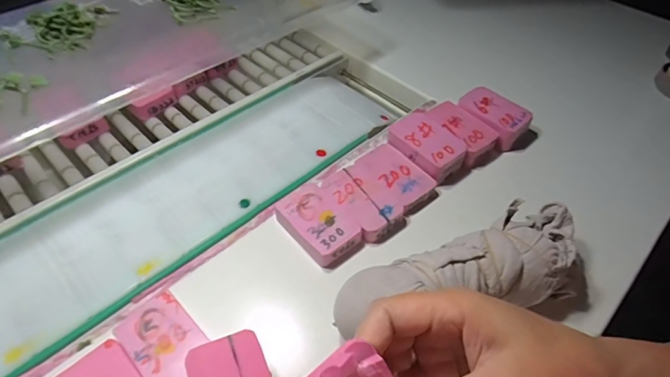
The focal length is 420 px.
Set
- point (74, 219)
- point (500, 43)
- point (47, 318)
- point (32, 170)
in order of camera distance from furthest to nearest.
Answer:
point (500, 43) → point (32, 170) → point (74, 219) → point (47, 318)

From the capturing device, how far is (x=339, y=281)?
0.34 m

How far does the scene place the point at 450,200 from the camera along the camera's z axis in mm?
399

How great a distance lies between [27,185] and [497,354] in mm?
418

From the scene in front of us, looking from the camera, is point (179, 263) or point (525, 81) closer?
point (179, 263)

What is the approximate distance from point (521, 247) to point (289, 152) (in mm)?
226

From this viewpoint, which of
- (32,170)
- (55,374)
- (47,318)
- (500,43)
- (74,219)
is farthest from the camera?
(500,43)

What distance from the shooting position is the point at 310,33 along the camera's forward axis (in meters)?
0.59

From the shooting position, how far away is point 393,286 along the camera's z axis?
272 mm

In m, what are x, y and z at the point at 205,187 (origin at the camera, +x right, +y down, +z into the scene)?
(-0.116, -0.001, 0.382)

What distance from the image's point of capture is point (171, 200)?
371 mm

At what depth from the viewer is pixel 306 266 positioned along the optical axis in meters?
0.34

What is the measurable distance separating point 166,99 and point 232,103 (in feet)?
0.23

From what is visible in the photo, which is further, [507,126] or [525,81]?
[525,81]

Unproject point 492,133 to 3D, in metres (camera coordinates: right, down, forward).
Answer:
(0.157, -0.055, 0.424)

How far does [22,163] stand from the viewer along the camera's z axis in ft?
1.33

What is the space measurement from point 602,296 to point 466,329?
19.8 centimetres

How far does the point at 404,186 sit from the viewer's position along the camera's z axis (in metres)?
0.39

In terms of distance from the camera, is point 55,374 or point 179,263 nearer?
point 55,374

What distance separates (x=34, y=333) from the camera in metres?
0.29

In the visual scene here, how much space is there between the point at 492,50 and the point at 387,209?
0.51 metres

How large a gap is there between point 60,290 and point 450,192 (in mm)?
334

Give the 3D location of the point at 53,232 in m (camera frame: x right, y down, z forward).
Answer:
(-0.230, 0.036, 0.346)
